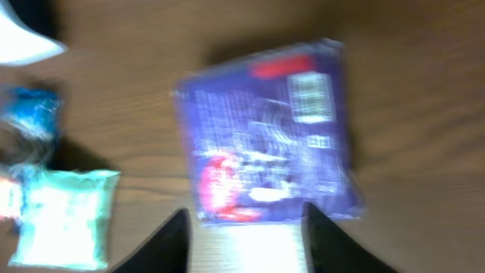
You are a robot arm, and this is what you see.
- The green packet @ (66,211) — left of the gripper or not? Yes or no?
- yes
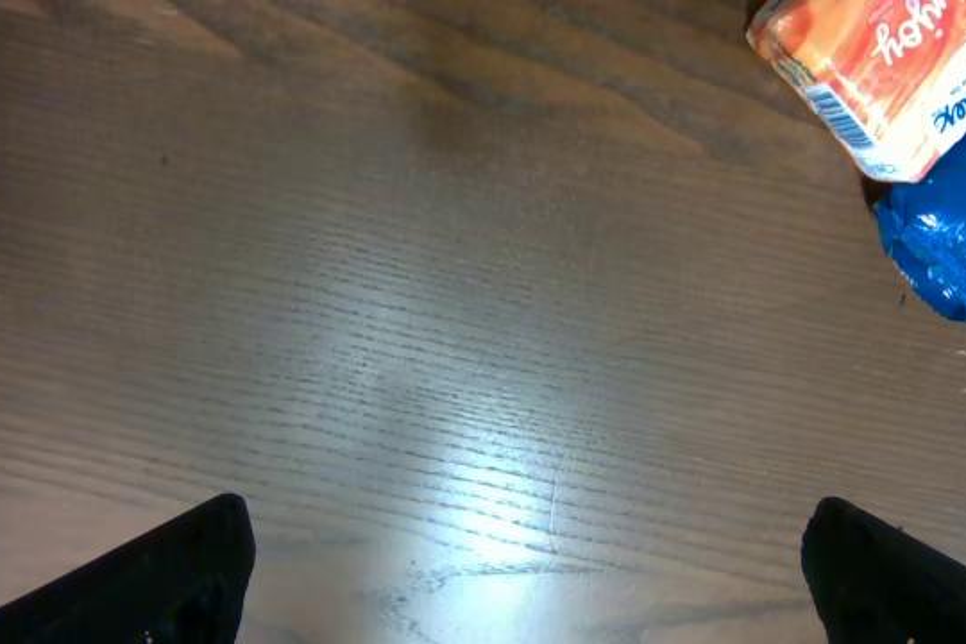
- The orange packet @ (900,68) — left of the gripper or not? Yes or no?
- no
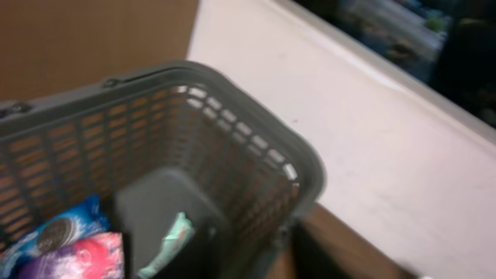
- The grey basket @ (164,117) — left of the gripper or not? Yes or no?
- yes
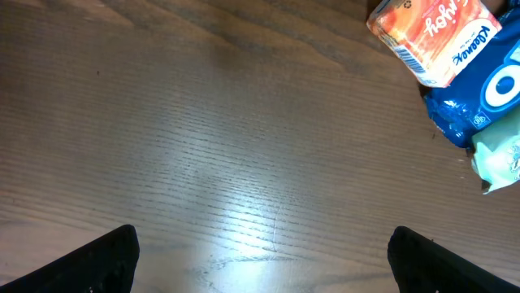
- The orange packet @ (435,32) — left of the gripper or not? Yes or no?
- no
